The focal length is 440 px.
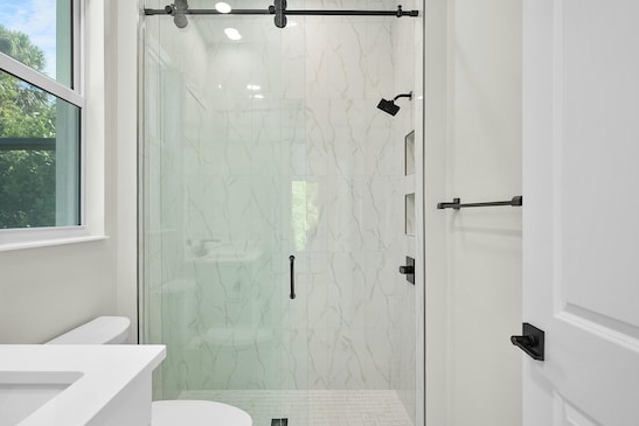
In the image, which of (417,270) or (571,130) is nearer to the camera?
(571,130)

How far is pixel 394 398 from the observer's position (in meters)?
2.83

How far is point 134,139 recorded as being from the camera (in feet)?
6.86

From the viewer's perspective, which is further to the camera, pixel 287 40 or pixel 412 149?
pixel 412 149

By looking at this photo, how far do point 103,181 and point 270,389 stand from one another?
1224 mm

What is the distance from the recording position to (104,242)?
195cm

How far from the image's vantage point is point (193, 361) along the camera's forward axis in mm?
2067

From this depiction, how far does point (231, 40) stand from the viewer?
205cm

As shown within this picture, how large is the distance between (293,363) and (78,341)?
0.98m

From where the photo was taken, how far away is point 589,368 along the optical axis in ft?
2.57

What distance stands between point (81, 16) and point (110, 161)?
629mm

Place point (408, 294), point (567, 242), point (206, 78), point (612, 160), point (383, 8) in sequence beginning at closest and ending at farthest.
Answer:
point (612, 160) → point (567, 242) → point (206, 78) → point (408, 294) → point (383, 8)

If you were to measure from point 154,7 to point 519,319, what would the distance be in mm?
2070

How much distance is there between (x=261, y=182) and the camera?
2069mm

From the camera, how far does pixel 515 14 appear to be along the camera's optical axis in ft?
4.74

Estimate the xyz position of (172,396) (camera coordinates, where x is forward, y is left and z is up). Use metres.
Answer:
(2.06, 0.70, -0.87)

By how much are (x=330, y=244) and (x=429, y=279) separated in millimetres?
933

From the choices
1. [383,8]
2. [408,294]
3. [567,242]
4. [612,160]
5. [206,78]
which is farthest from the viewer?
[383,8]

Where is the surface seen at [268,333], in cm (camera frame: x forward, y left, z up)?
(208, 24, -57)

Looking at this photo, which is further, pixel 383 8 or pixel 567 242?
pixel 383 8

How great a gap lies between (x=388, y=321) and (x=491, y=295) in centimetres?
141

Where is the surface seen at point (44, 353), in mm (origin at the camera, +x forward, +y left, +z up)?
(989, 633, -323)

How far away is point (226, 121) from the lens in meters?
2.06
